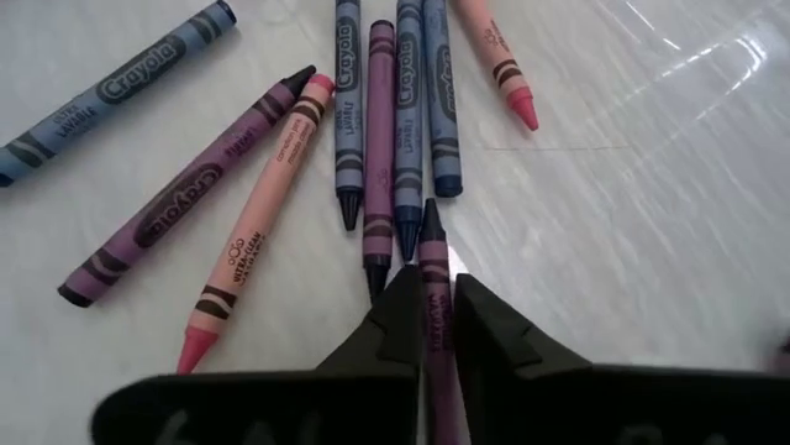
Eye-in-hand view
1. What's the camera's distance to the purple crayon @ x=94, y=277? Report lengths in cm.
10.3 cm
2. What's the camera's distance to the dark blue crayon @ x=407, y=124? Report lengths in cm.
12.1 cm
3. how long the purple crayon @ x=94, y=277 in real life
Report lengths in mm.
94 mm
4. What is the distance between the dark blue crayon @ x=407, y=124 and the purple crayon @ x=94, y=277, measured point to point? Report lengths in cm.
9.5 cm
